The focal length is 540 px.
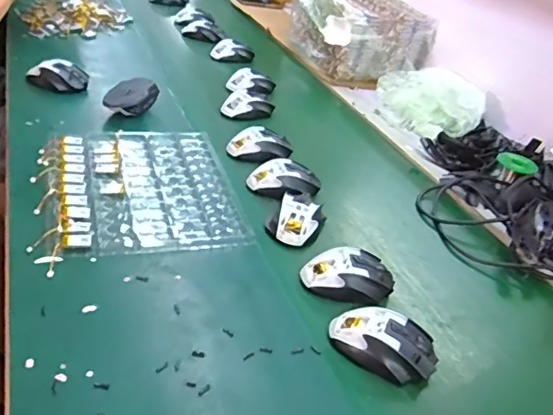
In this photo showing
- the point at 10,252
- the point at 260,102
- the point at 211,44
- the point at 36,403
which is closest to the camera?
the point at 36,403

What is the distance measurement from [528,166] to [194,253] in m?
0.629

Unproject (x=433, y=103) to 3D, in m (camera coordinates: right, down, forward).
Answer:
(0.353, -0.233, 1.203)

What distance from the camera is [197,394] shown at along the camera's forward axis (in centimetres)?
50.2

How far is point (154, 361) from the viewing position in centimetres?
52.5

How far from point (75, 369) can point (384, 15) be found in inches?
44.29

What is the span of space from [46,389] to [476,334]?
498mm

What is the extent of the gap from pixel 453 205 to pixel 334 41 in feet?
1.816

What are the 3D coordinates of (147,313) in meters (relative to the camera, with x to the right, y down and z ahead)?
(-0.138, 0.113, 0.577)

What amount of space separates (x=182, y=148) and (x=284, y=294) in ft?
1.161

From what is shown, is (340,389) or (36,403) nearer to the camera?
(36,403)

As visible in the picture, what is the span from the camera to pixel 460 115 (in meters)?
1.102

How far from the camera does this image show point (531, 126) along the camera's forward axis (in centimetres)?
113.9

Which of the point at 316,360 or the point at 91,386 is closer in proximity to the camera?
the point at 91,386

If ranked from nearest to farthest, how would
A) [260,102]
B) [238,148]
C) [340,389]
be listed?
[340,389] < [238,148] < [260,102]

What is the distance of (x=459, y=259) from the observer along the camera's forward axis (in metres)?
0.804

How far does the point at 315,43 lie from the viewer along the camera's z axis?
139.0 cm

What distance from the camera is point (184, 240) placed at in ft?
2.289

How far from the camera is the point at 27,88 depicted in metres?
0.998

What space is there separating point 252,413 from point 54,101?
0.735 meters

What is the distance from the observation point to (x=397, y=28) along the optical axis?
51.75 inches

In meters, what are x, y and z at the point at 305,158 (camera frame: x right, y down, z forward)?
(0.079, -0.135, 1.471)
